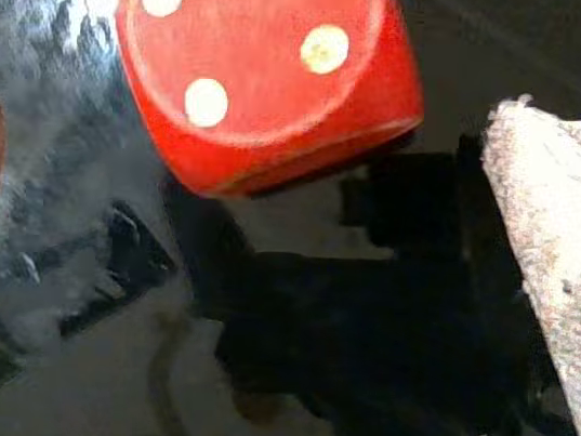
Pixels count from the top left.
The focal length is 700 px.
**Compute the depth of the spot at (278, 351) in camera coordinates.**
The spot at (278, 351) sits about 16.9 centimeters away.

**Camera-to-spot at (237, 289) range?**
17.0 centimeters from the camera.

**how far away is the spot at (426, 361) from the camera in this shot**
Its depth is about 16.5 centimeters.

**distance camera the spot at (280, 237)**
It's roughly 17.0 centimeters from the lens.

